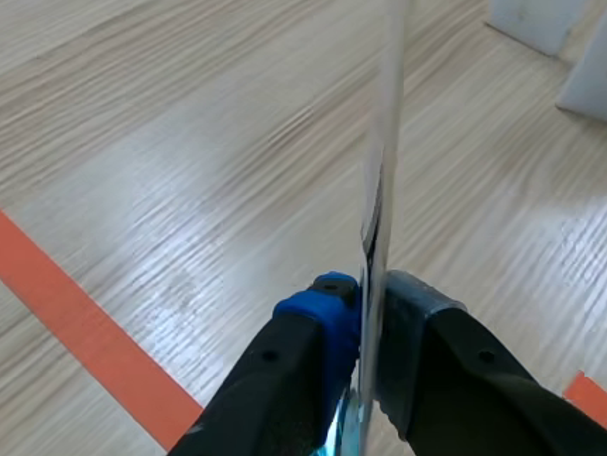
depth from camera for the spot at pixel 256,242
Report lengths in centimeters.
25.5
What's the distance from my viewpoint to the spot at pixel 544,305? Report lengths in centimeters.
24.4
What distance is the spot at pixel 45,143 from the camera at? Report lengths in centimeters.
28.2
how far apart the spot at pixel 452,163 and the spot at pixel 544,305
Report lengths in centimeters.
8.9
